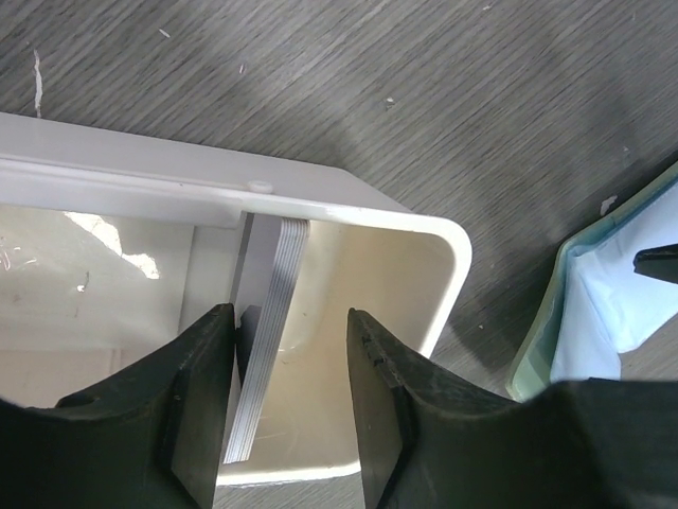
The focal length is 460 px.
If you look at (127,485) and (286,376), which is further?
(286,376)

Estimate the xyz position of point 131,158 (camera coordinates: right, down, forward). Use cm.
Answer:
(-5.0, -2.3, 10.6)

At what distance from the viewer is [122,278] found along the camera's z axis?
0.522ft

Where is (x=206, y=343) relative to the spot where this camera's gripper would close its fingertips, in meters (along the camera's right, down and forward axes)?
(-0.014, 0.002, -0.045)

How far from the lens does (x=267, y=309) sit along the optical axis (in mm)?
120

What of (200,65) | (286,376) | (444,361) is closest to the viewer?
(200,65)

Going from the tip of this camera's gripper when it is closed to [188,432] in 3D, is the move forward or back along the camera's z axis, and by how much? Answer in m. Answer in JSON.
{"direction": "back", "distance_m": 0.069}

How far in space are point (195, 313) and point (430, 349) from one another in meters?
0.09

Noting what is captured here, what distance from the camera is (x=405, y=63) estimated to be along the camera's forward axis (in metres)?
0.16

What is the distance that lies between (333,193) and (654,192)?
0.592 ft

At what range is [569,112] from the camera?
19.7cm

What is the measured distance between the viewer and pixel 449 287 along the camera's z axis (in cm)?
13.4

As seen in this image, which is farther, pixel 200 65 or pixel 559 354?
pixel 559 354

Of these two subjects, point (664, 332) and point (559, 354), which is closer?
point (559, 354)

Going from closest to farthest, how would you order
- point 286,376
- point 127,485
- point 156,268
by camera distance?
point 127,485 → point 156,268 → point 286,376

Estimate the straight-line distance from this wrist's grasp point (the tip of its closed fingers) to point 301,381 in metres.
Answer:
0.05

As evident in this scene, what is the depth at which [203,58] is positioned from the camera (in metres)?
0.14

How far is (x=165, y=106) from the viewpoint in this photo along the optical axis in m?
0.14

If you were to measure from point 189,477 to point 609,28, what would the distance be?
209 mm

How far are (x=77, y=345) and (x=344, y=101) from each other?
0.13m

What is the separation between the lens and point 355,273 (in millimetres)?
177

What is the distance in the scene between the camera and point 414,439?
63 millimetres

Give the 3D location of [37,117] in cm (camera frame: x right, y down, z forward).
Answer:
(-9.1, -4.1, 12.9)

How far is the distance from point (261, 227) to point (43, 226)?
0.257ft

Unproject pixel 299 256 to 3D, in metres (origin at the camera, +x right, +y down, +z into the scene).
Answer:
(-0.010, 0.000, 0.115)

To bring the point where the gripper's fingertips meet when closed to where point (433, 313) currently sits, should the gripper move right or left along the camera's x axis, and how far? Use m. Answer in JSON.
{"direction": "right", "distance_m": 0.045}
